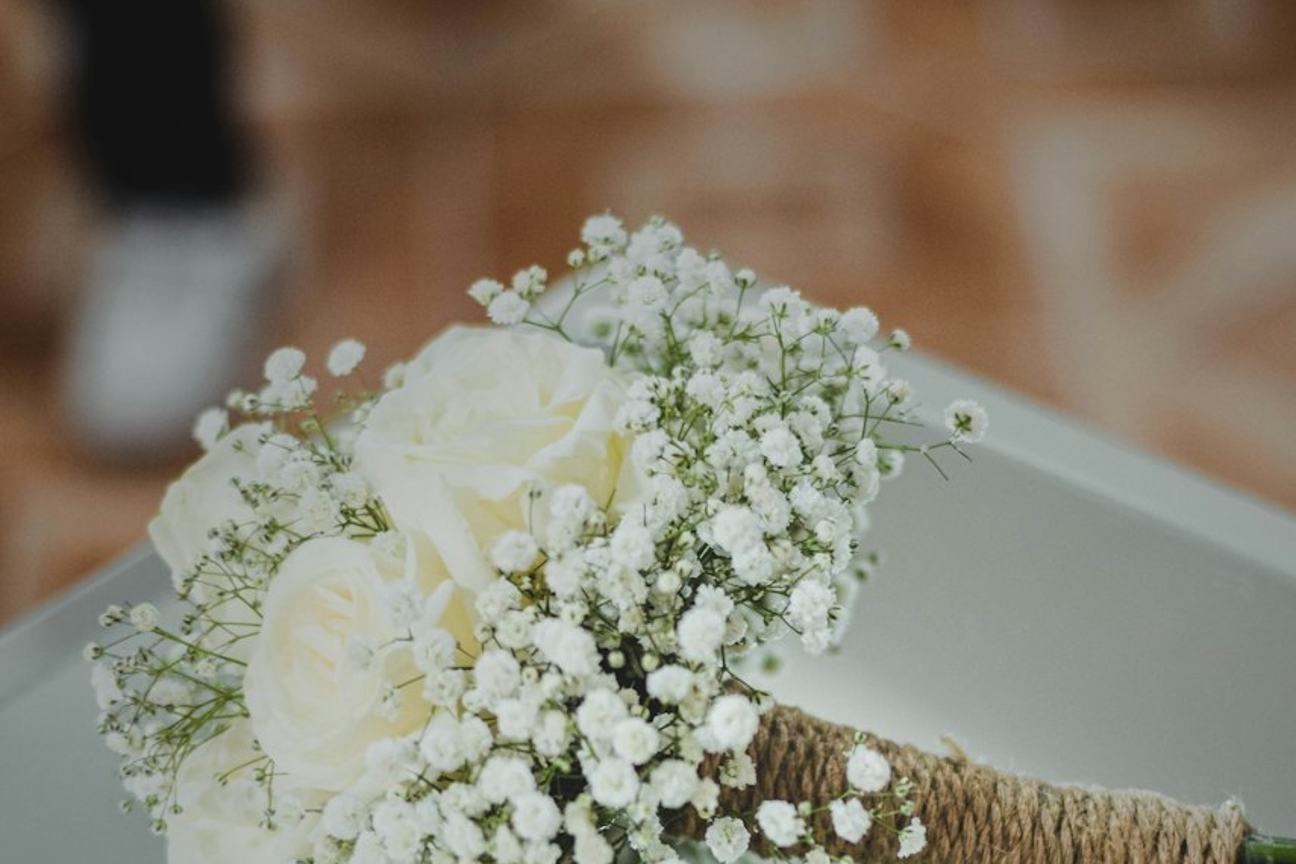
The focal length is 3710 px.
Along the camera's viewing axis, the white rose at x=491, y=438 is 82.4 cm out.
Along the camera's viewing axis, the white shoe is 161.9 cm out.
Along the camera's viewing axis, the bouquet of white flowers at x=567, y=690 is 80.9 cm out.
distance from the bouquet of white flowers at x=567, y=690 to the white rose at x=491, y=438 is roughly 6.1 cm
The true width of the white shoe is 8.5 cm.
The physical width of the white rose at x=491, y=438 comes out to 5.9 cm.
